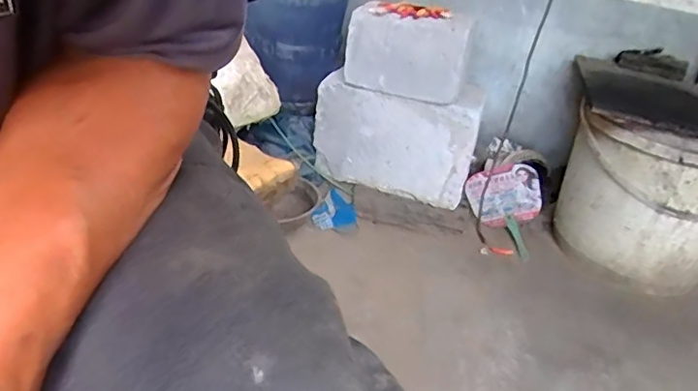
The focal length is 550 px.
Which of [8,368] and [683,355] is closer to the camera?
[8,368]

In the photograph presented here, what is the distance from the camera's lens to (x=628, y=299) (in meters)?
0.97

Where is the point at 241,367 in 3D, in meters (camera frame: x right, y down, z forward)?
(-0.032, 0.051, 0.164)

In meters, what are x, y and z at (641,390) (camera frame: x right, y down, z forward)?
(0.426, 0.284, 0.800)

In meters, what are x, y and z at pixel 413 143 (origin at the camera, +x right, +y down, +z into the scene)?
(0.136, -0.109, 1.158)

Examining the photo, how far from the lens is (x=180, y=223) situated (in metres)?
0.23

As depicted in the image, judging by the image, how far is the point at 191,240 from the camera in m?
0.22

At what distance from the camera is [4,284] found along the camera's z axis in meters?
0.17

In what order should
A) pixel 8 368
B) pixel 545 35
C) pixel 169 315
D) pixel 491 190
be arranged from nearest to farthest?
pixel 8 368
pixel 169 315
pixel 545 35
pixel 491 190

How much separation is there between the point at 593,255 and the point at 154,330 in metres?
1.01

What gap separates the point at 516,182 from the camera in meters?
1.22

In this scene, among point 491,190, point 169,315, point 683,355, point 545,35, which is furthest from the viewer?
point 491,190

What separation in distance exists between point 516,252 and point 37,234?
40.06 inches

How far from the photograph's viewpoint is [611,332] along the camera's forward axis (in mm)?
909

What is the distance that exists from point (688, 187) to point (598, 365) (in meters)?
0.31

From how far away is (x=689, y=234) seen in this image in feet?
3.03

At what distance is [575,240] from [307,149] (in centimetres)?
59.5

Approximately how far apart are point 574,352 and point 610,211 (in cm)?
26.8

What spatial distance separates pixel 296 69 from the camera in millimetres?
1210

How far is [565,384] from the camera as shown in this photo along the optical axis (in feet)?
2.68

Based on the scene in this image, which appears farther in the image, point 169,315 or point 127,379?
point 169,315

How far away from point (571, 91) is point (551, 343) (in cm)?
50.4

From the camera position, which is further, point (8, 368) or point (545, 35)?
point (545, 35)
